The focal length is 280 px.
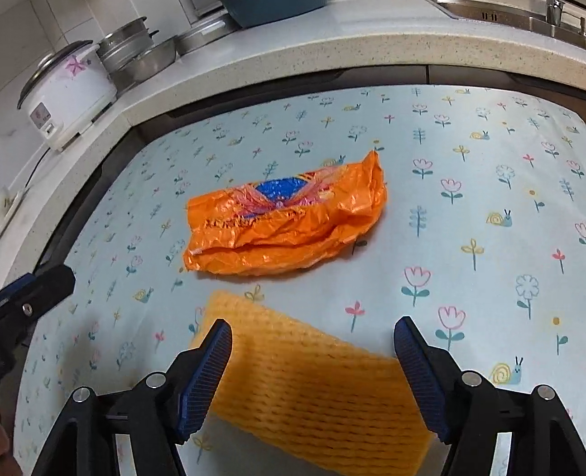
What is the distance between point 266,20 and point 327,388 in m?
0.712

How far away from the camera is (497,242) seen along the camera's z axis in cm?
13.8

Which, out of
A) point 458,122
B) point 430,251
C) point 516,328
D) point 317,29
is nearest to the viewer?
point 516,328

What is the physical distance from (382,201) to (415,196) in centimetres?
3.5

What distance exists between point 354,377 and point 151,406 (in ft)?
0.290

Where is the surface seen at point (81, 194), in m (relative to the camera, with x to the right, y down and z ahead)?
(-0.350, -0.075, 0.363)

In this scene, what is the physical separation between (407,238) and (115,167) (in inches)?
19.28

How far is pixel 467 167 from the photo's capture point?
0.590ft

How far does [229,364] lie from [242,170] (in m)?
0.184

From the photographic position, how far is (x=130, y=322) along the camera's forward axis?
195 millimetres

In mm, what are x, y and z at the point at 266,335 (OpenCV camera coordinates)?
(-14, 51, 141)

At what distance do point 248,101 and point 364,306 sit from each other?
0.342m

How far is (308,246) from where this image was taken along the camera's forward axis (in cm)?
16.6

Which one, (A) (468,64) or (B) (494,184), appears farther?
(A) (468,64)

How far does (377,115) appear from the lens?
10.02 inches

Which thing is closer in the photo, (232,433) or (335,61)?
(232,433)

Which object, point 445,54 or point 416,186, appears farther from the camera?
point 445,54

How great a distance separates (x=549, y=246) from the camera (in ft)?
0.398

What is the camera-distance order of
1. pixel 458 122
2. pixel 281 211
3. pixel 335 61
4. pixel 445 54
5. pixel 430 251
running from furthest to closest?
pixel 335 61 > pixel 445 54 > pixel 458 122 > pixel 281 211 > pixel 430 251

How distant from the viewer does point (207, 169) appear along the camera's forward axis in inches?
11.51

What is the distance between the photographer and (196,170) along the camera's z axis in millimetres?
302

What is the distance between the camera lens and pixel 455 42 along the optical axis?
0.723ft

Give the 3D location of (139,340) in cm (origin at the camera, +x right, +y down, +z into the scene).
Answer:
(-11.9, 7.6, 18.2)
